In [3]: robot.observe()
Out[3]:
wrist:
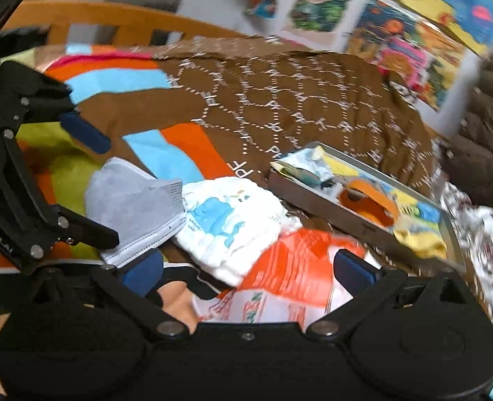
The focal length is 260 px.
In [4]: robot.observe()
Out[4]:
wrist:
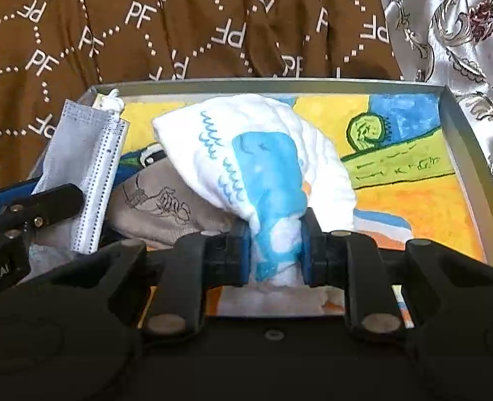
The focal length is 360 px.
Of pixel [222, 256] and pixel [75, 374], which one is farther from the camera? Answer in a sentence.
In terms of distance to the camera, between pixel [75, 374] and pixel [222, 256] the larger belongs to pixel [222, 256].
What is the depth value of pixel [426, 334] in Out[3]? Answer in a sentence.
The z-distance from the camera to pixel [426, 334] in Out[3] is 4.8 centimetres.
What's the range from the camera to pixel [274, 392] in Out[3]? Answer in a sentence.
The camera is separated from pixel [274, 392] in Out[3] by 4.2 centimetres.
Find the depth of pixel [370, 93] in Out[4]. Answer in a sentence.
Along the camera's viewing axis, pixel [370, 93] in Out[4] is 28.3 centimetres out.
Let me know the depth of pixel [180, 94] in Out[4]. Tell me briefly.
The depth of pixel [180, 94] in Out[4] is 29.6 centimetres.
